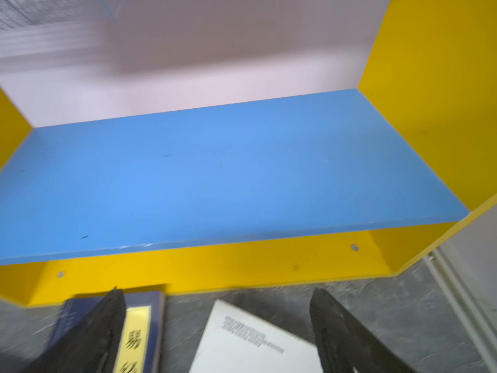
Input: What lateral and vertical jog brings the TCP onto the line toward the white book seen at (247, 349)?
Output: 32mm right, 158mm down.
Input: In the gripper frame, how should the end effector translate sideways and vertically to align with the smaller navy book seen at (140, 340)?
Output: 87mm left, 187mm down.
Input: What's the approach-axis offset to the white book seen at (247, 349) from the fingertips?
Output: 63mm.
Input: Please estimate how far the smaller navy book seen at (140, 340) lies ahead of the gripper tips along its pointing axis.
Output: 87mm.
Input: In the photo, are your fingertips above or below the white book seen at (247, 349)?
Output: Above.
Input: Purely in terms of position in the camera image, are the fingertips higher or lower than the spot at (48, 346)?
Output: Higher.
